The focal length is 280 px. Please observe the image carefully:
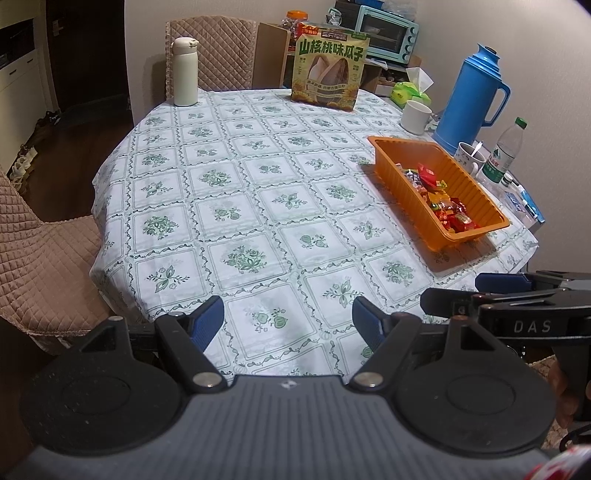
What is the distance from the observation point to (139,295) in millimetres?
295

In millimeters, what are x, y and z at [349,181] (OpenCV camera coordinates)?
(115, -98, 501)

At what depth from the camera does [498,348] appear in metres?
0.058

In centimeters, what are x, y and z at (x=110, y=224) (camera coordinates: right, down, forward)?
(-26.9, -1.4, 35.5)

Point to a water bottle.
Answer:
(508, 151)

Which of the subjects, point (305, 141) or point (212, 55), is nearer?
point (305, 141)

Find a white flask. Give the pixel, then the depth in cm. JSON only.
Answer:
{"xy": [185, 72], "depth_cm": 57.0}

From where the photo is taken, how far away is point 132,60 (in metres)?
1.080

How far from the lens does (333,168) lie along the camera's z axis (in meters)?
0.522

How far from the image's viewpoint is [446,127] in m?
0.676

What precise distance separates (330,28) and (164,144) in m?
0.499

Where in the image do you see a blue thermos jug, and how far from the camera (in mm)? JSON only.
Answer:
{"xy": [469, 100], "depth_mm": 576}

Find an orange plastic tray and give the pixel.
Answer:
(399, 159)

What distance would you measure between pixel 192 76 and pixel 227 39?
0.701 meters

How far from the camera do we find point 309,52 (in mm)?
609

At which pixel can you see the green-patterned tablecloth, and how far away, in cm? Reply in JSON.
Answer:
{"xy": [259, 207], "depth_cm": 42.0}

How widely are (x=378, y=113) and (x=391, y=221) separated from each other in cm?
50.3

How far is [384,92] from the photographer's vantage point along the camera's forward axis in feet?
4.606

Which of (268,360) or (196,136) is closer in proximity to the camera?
(268,360)

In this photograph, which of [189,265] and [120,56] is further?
[120,56]

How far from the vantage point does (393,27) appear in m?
1.172

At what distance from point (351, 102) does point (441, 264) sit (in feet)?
1.798
